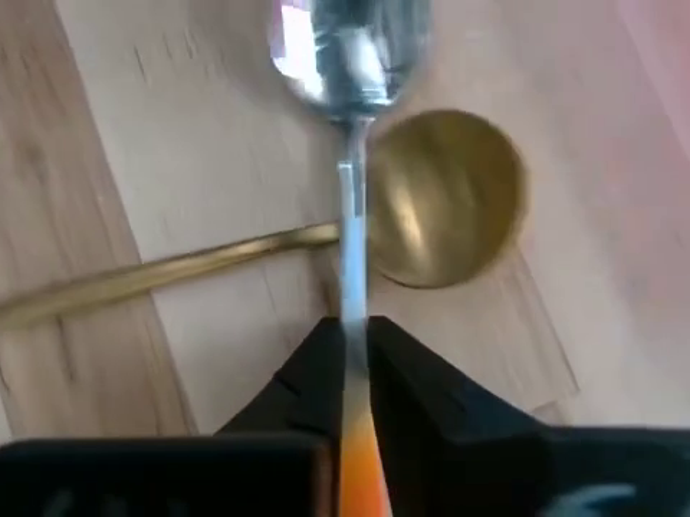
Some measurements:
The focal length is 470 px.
How far is the orange-handled spoon near <345, 171> located from the gold spoon near <275, 246>?
=> 2.4 centimeters
Which is closest to the camera between the surface at <555, 168> and the surface at <426, 484>?
=> the surface at <426, 484>
Does the gold spoon near <275, 246> sit beyond the 15 centimeters mark from the camera? True or false?
=> false
distance from camera to the orange-handled spoon near <345, 171>?
=> 10.7 centimeters
